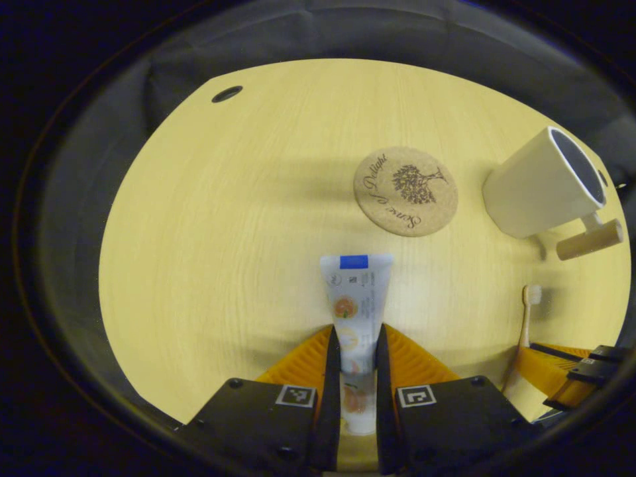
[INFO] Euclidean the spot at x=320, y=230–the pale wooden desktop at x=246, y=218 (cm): 7.1
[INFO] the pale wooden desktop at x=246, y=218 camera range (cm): 18.8
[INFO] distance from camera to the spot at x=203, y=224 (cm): 19.5
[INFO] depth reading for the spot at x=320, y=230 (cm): 17.5
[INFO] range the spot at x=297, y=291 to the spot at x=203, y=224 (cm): 12.2
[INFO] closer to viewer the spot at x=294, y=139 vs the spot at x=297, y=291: spot at x=297, y=291
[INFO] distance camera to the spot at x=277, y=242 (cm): 17.9
